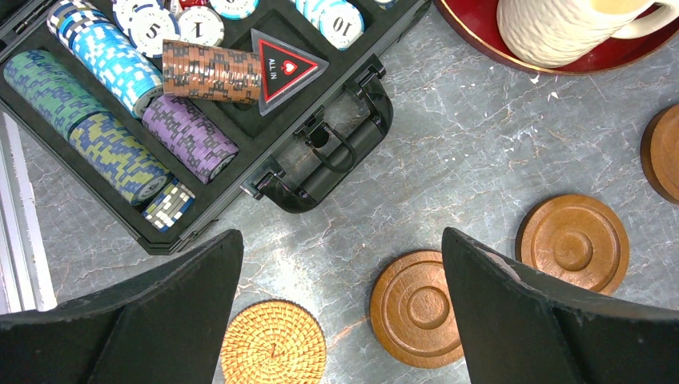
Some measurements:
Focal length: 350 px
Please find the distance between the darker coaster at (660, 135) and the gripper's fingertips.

Looks like 37.8 centimetres.

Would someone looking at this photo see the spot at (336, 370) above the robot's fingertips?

No.

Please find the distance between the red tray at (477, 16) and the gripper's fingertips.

Looks like 30.5 centimetres.

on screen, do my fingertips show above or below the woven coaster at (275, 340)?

In the picture, the fingertips are above the woven coaster at (275, 340).

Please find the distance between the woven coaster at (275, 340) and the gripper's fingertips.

Looks like 21.5 centimetres.

